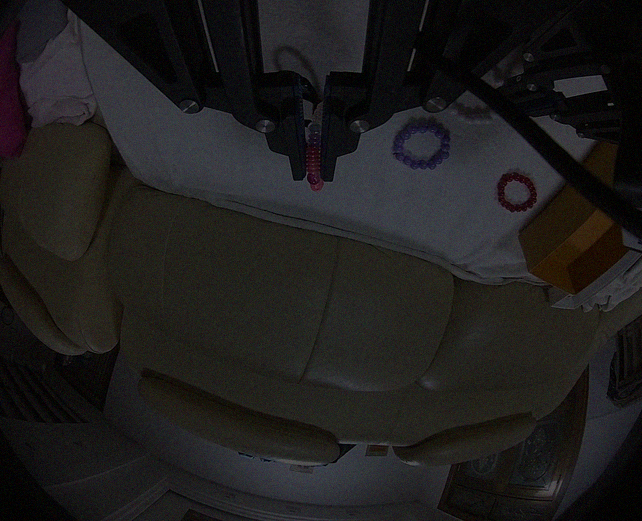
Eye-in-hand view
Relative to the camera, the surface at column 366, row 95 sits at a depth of 2.6 in.
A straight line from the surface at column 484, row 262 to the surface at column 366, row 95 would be 15.5 in long.
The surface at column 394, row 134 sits 8.2 in from the camera.
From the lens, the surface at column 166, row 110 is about 9.0 in away.
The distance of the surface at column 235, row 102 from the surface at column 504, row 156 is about 10.0 in.
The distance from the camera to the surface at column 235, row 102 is 2.5 in.
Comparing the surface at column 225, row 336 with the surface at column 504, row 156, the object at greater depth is the surface at column 225, row 336.
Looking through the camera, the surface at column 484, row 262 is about 13.5 in away.
